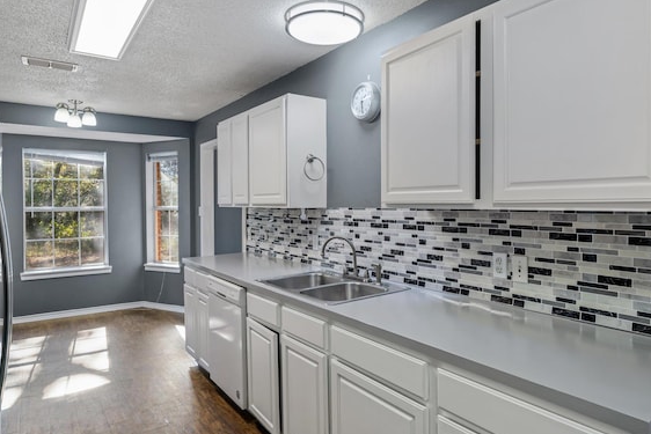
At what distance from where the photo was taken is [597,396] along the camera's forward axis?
1020 mm

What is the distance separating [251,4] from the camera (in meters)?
2.22

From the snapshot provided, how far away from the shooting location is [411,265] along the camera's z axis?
2.33m

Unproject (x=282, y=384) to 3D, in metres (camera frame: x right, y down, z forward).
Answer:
(-0.23, 0.90, 2.26)

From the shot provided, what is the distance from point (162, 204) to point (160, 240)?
1.63ft

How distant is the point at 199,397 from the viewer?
3021 millimetres

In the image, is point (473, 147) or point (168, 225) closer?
point (473, 147)

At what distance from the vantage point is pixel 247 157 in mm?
3333

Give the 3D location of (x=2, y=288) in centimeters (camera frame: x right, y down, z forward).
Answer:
(-137, 30, 178)

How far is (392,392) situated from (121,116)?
15.1 ft

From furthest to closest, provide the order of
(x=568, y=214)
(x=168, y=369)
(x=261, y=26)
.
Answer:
(x=168, y=369) → (x=261, y=26) → (x=568, y=214)

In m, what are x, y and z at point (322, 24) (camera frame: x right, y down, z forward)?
(-0.02, -0.99, 2.12)

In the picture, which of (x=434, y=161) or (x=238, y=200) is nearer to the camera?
(x=434, y=161)

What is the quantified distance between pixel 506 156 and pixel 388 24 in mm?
1365

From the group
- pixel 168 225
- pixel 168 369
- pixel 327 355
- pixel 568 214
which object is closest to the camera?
pixel 568 214

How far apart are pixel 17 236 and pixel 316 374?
477 centimetres

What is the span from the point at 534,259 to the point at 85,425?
2.80 m

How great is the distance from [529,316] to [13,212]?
560 centimetres

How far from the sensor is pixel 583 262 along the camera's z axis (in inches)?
62.2

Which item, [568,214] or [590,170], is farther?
[568,214]

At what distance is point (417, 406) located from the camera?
1465 mm

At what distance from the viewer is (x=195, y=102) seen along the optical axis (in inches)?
171

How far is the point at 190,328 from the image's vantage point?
140 inches
